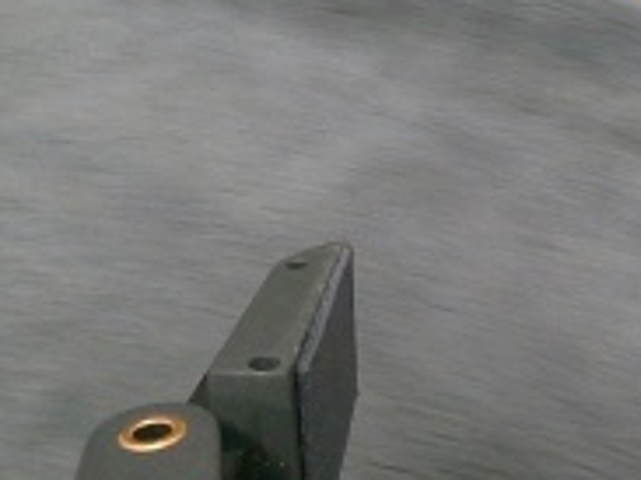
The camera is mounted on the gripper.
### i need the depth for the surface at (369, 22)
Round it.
About 23 cm from the camera.

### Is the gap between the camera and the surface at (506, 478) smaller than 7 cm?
Nope.

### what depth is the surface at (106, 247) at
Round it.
I'd say 18 cm.

